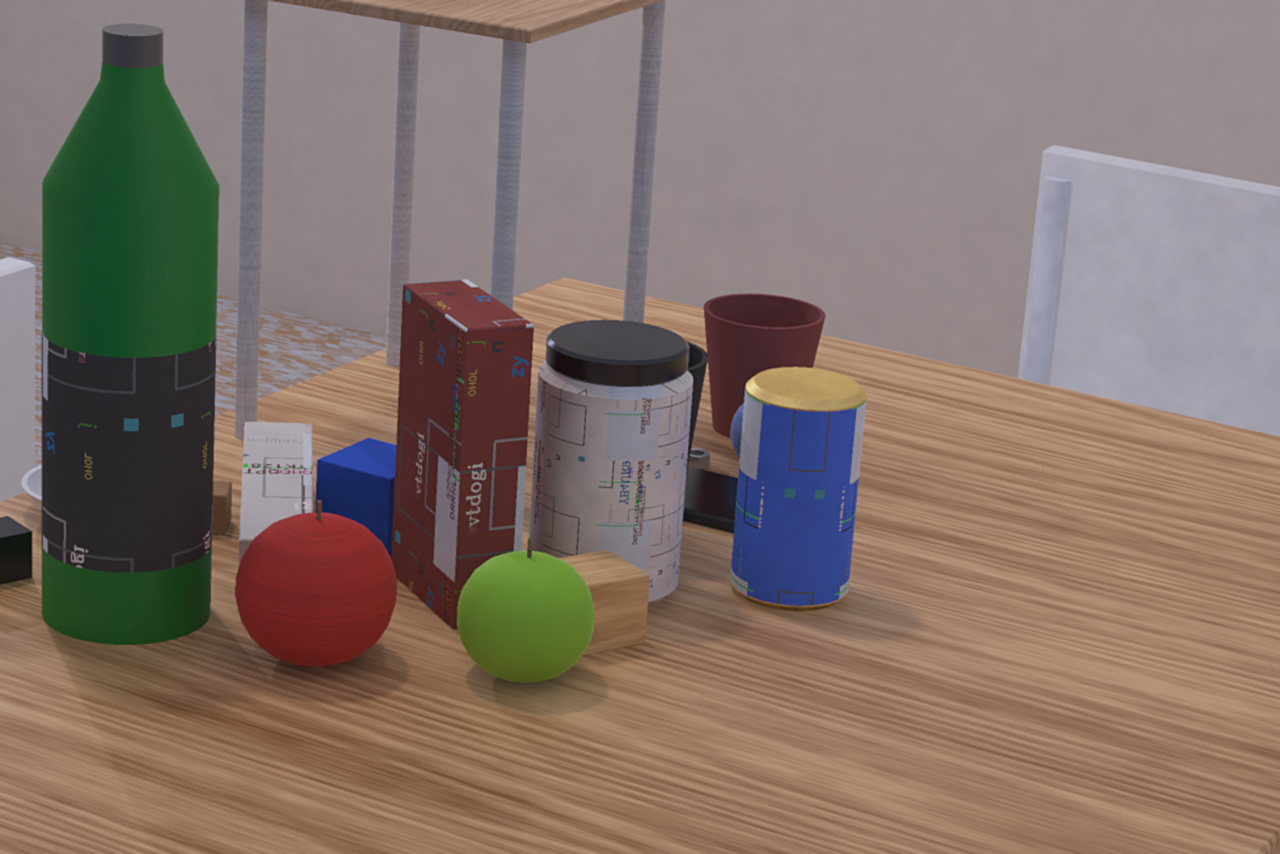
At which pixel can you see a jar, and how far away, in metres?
[613, 446], 1.586 metres

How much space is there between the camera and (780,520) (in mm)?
1620

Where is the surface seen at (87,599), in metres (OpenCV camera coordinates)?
(-0.283, 0.088, 1.530)

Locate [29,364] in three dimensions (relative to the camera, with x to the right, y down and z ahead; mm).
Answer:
(-681, -70, 3335)

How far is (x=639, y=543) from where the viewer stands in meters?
1.61

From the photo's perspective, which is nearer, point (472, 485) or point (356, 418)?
point (472, 485)

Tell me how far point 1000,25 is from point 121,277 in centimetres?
315.6

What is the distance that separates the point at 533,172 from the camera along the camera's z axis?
4972 mm

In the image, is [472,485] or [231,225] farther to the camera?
[231,225]

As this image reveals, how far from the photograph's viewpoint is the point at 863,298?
4.71 meters

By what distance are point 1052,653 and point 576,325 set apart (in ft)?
1.02

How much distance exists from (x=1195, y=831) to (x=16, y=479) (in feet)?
7.14

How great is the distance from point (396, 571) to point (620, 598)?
5.89 inches

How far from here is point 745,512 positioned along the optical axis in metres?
1.64

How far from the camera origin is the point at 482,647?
1499 millimetres

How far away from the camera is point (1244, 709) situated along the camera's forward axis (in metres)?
1.55

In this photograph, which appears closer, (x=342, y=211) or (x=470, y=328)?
(x=470, y=328)

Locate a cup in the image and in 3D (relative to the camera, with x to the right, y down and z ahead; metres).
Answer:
(754,344), at (0.072, -0.052, 1.876)

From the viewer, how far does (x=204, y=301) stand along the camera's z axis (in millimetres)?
1504
